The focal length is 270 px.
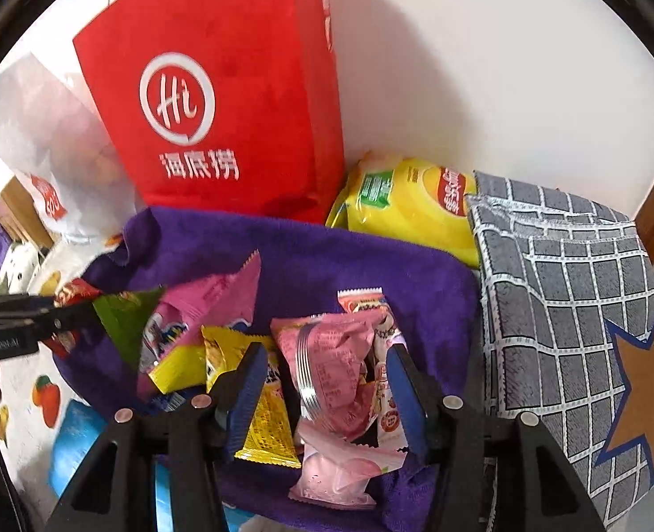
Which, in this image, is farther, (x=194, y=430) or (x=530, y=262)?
(x=530, y=262)

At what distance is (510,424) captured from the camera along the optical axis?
2.37 inches

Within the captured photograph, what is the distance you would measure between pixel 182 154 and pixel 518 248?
295mm

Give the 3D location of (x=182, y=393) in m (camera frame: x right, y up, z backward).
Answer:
(-0.101, -0.087, -0.156)

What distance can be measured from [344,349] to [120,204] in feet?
1.083

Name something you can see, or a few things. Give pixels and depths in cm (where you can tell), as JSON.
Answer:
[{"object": "yellow chips bag", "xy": [406, 200], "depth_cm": 22.8}, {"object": "purple cloth", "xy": [321, 262], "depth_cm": 23.1}, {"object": "star", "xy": [638, 395]}, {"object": "pink packet", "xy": [330, 364], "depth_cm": 13.6}]

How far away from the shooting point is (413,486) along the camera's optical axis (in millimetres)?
106

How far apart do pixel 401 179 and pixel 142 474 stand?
0.266 metres

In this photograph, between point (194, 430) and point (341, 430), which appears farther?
point (341, 430)

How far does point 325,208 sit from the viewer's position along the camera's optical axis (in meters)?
0.235

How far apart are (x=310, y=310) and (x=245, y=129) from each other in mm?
146

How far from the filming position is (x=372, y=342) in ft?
0.487

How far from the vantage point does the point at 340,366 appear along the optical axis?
13.6 cm

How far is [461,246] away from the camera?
0.698 feet

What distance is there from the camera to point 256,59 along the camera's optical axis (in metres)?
0.129

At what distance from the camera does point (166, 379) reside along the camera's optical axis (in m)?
0.123

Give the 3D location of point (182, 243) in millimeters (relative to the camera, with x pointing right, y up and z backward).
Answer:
(-157, 26, -266)

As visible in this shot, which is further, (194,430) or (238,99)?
(238,99)
